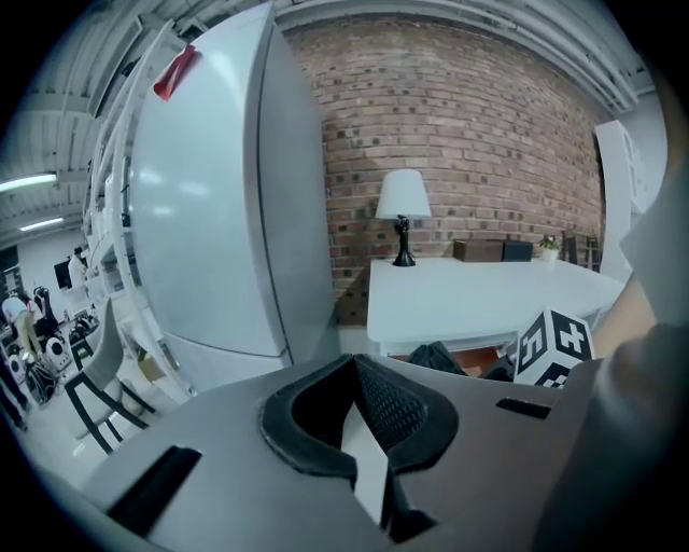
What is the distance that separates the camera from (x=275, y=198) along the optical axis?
0.289 m

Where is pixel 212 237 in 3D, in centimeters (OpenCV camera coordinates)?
(-22.0, -6.1, 21.6)

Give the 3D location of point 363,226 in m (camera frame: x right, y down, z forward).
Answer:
(0.071, -0.229, 0.753)

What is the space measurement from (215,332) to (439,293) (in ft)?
1.651

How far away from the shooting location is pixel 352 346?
3.129ft

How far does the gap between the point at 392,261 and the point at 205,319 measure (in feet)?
2.269

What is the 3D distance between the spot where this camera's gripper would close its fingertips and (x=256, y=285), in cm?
19.7

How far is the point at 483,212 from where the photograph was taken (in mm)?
642

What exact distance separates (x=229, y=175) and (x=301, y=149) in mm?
311

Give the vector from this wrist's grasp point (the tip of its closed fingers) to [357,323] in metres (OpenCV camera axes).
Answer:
(0.047, 0.227, 0.804)

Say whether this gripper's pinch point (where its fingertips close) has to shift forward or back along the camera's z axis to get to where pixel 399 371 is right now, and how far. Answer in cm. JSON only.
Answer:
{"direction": "back", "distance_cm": 3.1}

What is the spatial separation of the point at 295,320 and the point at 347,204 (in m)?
0.583

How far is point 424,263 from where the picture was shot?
0.645m

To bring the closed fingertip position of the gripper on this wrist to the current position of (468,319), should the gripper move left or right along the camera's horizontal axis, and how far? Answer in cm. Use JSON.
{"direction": "right", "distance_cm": 20.3}

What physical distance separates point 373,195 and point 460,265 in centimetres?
48.6

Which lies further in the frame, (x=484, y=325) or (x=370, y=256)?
(x=370, y=256)

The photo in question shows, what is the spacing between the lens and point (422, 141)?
1.948 ft

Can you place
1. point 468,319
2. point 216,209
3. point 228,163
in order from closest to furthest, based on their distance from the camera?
point 228,163 < point 216,209 < point 468,319

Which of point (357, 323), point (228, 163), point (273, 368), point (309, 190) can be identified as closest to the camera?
point (228, 163)

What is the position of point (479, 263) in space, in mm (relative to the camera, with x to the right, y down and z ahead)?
(554, -49, 580)

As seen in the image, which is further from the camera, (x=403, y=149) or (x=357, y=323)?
(x=357, y=323)

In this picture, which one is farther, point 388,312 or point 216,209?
point 388,312

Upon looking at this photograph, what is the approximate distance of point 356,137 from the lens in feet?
2.064

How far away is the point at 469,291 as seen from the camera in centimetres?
35.1

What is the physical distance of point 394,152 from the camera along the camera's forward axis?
63.0 cm

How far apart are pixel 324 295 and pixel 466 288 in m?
0.495

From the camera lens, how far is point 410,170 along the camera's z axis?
19.53 inches
